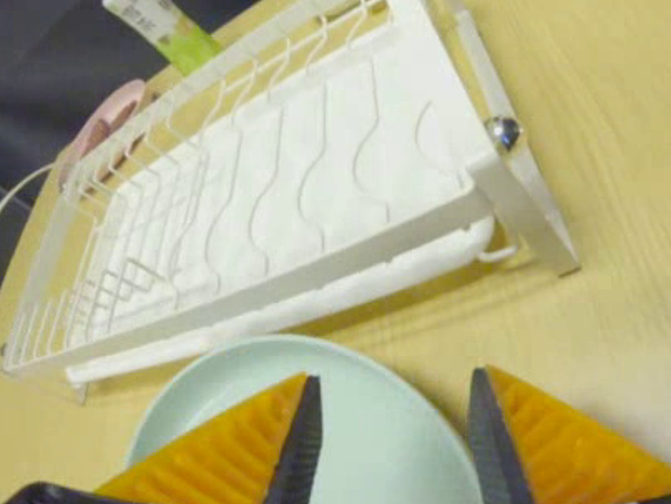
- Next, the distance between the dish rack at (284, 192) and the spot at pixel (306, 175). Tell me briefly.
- Roughly 0.019 metres.
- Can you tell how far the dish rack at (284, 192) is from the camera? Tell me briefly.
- It's 0.349 metres away.
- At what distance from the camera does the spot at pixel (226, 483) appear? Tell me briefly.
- About 0.099 metres from the camera.
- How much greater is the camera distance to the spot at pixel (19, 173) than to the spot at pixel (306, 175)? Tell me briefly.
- It's 0.733 metres farther away.
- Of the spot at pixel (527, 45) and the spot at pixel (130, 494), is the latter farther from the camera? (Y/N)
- N
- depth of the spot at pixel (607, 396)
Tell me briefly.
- It's about 0.165 metres away.
